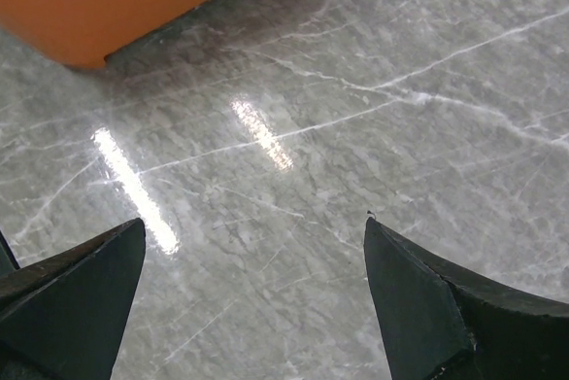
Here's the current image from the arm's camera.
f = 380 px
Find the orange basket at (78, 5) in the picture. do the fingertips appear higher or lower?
Lower
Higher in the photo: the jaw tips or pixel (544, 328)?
The jaw tips
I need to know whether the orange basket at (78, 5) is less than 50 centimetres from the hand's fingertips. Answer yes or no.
Yes
